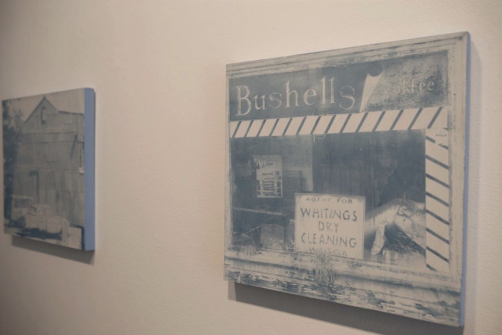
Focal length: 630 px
The wall-mounted artwork at (351, 176) has a width of 29.0 cm.
The wall-mounted artwork at (351, 176) lies at roughly 71.0 cm from the camera.
